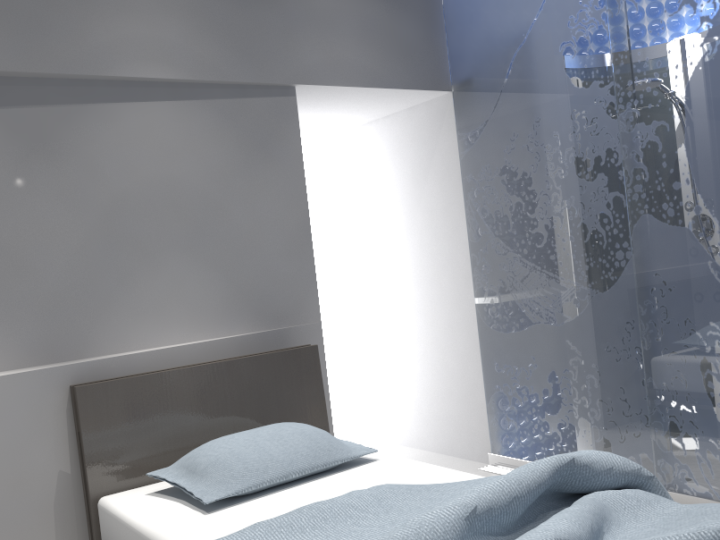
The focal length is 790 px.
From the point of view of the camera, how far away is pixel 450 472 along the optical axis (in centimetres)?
265

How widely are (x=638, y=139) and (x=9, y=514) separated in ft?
9.14

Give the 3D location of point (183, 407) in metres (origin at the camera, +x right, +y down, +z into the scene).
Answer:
(-0.68, 0.53, 3.06)

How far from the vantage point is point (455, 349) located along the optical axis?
173 inches

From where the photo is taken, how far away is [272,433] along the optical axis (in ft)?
9.36

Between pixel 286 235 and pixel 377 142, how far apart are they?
4.65 ft

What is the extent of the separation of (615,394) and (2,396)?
98.3 inches

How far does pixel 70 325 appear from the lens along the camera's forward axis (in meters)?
3.05

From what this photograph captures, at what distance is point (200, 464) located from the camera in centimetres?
266

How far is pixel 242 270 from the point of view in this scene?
3.48 meters

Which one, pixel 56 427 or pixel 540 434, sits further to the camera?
pixel 540 434

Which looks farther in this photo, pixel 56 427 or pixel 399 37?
pixel 399 37

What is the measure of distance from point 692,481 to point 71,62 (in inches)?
117

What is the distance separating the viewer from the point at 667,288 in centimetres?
321

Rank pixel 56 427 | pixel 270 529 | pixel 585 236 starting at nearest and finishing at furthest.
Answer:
pixel 270 529 → pixel 56 427 → pixel 585 236

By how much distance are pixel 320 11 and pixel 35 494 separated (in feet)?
7.99

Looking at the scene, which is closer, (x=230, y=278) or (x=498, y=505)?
(x=498, y=505)

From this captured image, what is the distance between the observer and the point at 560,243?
12.1 ft

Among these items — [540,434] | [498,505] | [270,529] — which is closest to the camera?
[498,505]

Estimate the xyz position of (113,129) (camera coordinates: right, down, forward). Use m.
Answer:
(-0.99, -0.57, 3.19)

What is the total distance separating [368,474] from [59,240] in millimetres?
1483

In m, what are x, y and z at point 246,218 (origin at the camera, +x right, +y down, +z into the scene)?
(-0.50, -0.23, 3.50)

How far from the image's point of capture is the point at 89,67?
10.1ft
